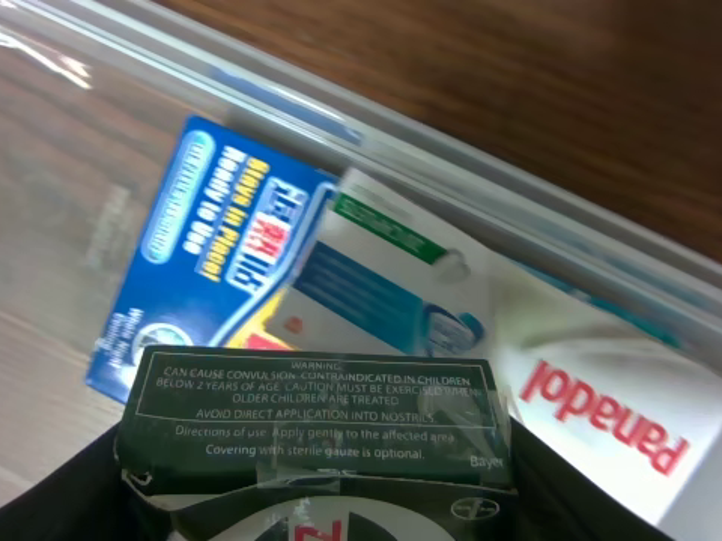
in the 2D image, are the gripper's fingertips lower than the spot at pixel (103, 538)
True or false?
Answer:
False.
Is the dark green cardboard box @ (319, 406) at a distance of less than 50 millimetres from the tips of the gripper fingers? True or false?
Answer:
true
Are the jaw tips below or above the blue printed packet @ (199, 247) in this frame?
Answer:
In the frame, the jaw tips are below the blue printed packet @ (199, 247).
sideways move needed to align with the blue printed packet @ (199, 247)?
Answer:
The side offset from the fingertips to the blue printed packet @ (199, 247) works out to 39 millimetres to the left.
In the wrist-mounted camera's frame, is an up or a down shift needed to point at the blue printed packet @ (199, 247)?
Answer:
From the wrist cam's viewpoint, getting the tool on the blue printed packet @ (199, 247) means going up.
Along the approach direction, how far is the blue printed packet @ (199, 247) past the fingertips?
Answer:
Along where the gripper points, the separation between its tips and the blue printed packet @ (199, 247) is 69 millimetres.
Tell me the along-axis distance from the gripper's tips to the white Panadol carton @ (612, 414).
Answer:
Along the gripper's pointing direction, the white Panadol carton @ (612, 414) lies ahead of the fingertips by 24 millimetres.
